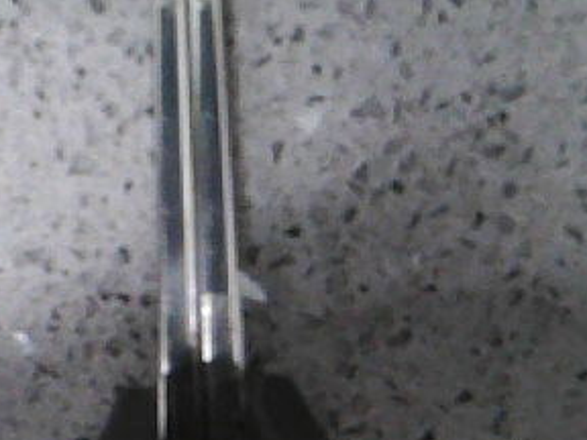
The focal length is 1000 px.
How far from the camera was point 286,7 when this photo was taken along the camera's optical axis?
0.410 feet

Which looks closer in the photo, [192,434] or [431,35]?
[192,434]

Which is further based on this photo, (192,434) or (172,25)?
(172,25)

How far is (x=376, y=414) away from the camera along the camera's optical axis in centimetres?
12.9

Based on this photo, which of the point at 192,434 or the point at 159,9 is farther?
the point at 159,9

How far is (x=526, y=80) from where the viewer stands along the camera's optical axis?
0.128m

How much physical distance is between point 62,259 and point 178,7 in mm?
35

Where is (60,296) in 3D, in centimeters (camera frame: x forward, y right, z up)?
(12.4, -2.9, -1.0)

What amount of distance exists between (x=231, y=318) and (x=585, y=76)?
5.3 centimetres

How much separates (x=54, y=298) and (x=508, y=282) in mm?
57

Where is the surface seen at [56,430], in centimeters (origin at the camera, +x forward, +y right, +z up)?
(12.5, -3.0, -2.7)

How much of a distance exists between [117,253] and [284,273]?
0.070 ft

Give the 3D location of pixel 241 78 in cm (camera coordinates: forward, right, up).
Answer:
(12.5, -0.6, 1.8)

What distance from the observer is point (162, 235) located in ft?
0.410

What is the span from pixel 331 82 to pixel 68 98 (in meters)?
0.033

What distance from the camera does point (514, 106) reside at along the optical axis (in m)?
0.129

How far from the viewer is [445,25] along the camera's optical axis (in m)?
0.127

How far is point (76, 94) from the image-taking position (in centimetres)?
12.3

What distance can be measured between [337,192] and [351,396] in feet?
0.084

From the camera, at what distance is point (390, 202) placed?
128 millimetres

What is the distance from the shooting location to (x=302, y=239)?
12.7cm
